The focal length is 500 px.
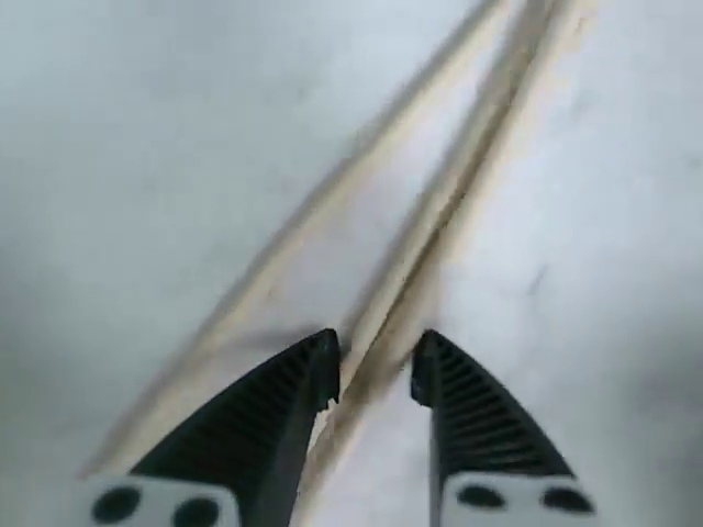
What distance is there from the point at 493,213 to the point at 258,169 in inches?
2.57

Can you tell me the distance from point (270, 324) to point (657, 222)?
0.110 m

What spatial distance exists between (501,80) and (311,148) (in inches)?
2.09

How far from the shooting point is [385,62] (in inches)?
5.16

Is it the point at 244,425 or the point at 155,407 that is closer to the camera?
the point at 244,425

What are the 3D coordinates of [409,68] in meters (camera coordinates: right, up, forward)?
(0.017, 0.050, 0.131)

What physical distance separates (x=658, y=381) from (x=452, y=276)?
6.7cm

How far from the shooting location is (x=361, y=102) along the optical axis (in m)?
0.133

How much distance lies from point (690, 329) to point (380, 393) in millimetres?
89

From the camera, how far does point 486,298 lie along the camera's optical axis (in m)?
0.140

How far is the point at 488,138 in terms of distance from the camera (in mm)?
134

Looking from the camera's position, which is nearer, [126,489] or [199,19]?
[126,489]

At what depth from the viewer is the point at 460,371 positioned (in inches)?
4.40

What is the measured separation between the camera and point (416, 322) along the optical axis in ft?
0.464

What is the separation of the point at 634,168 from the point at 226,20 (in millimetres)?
114

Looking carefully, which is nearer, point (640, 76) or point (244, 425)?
point (244, 425)

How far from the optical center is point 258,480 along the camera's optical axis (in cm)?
8.3

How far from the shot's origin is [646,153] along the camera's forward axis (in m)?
0.134

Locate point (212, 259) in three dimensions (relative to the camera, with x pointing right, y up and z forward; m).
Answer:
(-0.037, -0.001, 0.139)

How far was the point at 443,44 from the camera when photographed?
0.130 meters

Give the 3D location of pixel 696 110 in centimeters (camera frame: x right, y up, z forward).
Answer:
(9.3, 3.9, 13.2)
